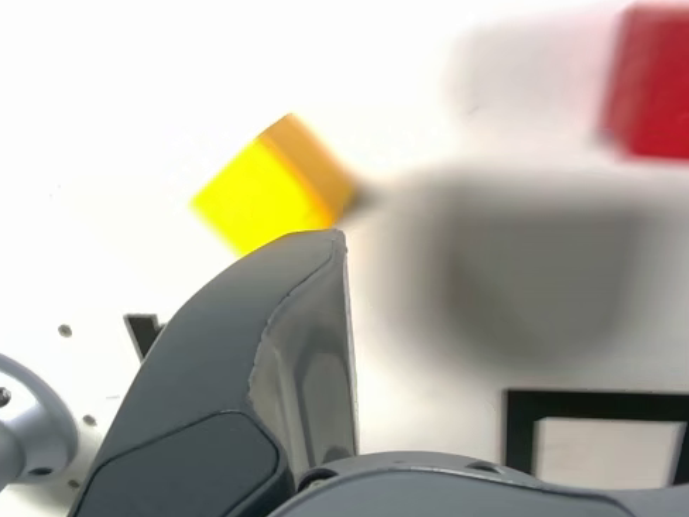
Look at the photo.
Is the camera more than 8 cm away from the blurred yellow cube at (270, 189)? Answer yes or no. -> Yes.
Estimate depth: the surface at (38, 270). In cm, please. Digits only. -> 28.4
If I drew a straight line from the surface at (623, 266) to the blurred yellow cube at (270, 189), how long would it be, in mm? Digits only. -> 143
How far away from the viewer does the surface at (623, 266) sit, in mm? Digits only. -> 221
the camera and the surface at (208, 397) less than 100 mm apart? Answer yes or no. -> Yes.
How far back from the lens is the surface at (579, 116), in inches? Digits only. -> 7.9
